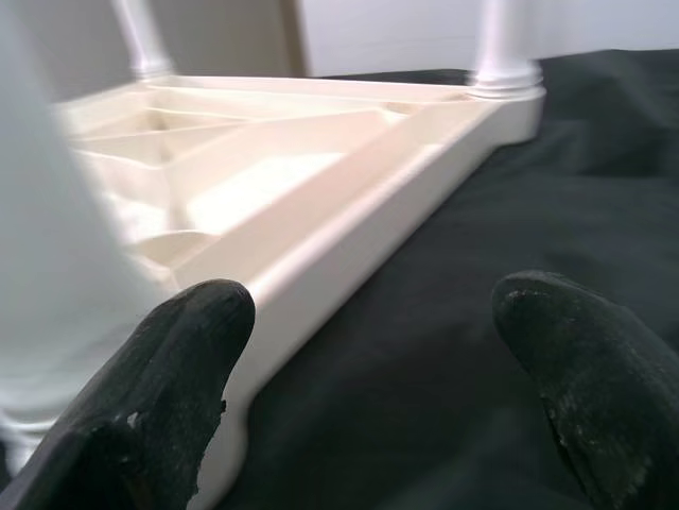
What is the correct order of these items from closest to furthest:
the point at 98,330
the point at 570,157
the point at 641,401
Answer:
1. the point at 641,401
2. the point at 98,330
3. the point at 570,157

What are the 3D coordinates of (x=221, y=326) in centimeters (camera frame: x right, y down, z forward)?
(-2.3, 1.5, 8.3)

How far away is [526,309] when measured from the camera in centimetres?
8.7

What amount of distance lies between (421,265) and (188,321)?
0.140m

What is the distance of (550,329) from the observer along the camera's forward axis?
0.262 feet

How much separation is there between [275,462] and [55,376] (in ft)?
0.210

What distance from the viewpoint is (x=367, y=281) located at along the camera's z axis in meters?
0.191

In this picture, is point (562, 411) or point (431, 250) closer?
point (562, 411)

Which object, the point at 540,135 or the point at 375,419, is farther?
the point at 540,135

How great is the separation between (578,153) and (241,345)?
27.4cm

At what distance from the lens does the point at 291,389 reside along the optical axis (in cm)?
14.6

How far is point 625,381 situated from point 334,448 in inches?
3.38

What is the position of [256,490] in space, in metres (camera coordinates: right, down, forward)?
(-0.023, 0.067, 0.120)

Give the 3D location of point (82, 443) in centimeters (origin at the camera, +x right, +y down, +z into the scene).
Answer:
(-3.2, 2.4, 5.4)

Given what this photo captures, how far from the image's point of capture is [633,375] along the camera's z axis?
6.3cm

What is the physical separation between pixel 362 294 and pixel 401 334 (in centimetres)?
2.8

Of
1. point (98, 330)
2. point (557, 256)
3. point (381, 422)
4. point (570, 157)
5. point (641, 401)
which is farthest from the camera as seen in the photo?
point (570, 157)

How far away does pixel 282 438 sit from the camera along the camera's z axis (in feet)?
0.431

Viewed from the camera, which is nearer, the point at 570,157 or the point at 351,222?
the point at 351,222

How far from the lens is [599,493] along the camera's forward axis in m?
0.066

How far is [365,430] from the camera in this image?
0.427 ft

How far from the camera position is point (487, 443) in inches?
4.73
